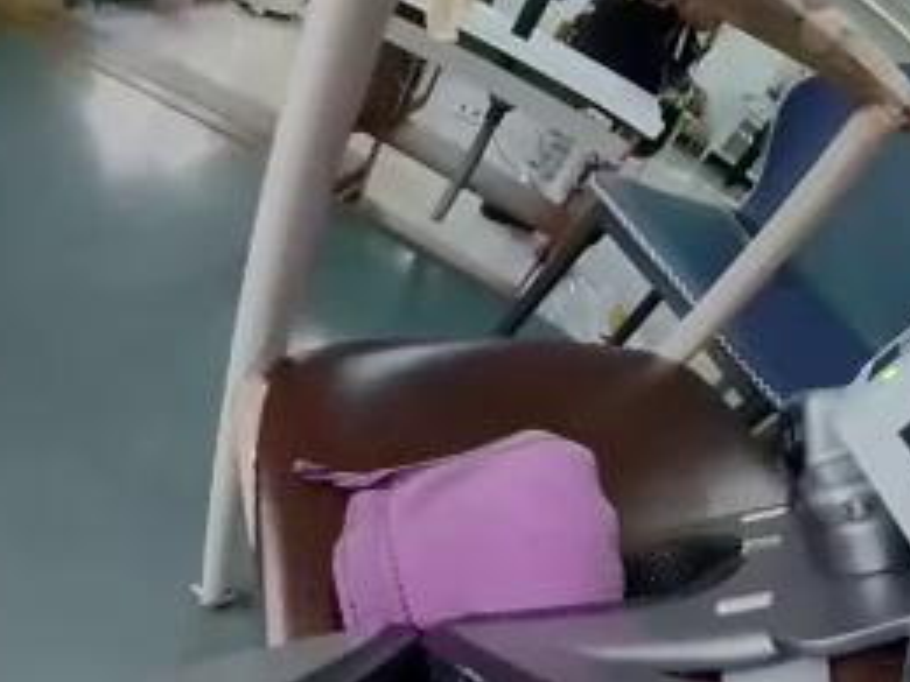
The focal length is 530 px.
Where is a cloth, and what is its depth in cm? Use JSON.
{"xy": [512, 526], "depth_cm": 15.8}
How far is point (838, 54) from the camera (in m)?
0.230
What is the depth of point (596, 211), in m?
0.612
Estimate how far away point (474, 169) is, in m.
1.143
